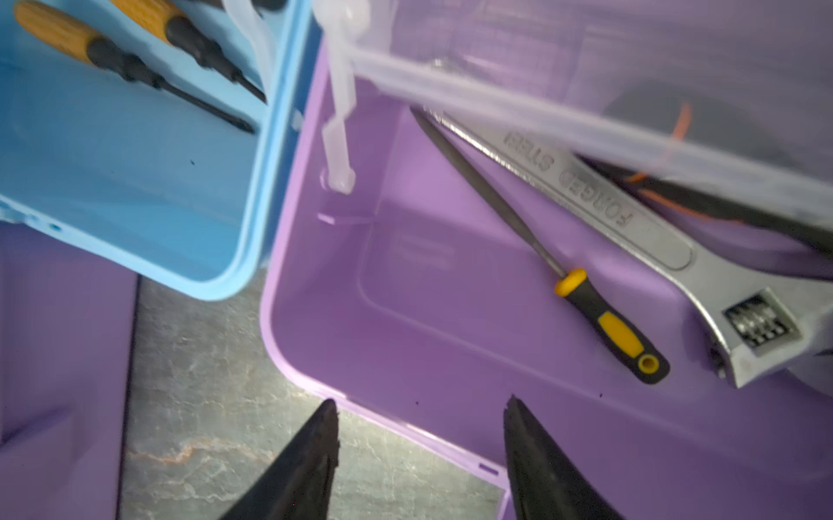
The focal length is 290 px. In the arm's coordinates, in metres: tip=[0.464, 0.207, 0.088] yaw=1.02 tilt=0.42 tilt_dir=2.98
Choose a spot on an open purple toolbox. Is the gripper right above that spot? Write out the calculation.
Open purple toolbox: at (383, 324)
Where the gripper would land: (437, 350)
Offset right in the image ≈ -0.030 m
Offset up in the image ≈ 0.010 m
Image right, in the arm's axes = (cos(yaw), sin(yaw)) = (cos(1.02), sin(1.02)) = (0.523, 0.852)
Image up, in the arm's axes = (-sin(yaw), cos(yaw)) = (-0.852, 0.523)
Move = offset right × image right + offset up × image up = -0.030 × (0.523, 0.852) + 0.010 × (-0.852, 0.523) = (-0.024, -0.020) m
Target = tip + move = (0.464, 0.207) + (-0.024, -0.020) = (0.440, 0.187) m
Length of the move = √((-0.024)² + (-0.020)²) = 0.031 m
Lined up (within 0.02 m)? 0.031 ≥ 0.02, so no
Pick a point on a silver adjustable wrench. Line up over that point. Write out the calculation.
Silver adjustable wrench: at (598, 203)
Where the gripper would land: (437, 350)
Offset right in the image ≈ 0.079 m
Offset up in the image ≈ 0.071 m
Image right, in the arm's axes = (cos(yaw), sin(yaw)) = (cos(1.02), sin(1.02)) = (0.523, 0.852)
Image up, in the arm's axes = (-sin(yaw), cos(yaw)) = (-0.852, 0.523)
Move = offset right × image right + offset up × image up = 0.079 × (0.523, 0.852) + 0.071 × (-0.852, 0.523) = (-0.019, 0.104) m
Target = tip + move = (0.464, 0.207) + (-0.019, 0.104) = (0.445, 0.311) m
Length of the move = √((-0.019)² + 0.104²) = 0.106 m
Lined up already (within 0.02 m)? 0.106 ≥ 0.02, so no
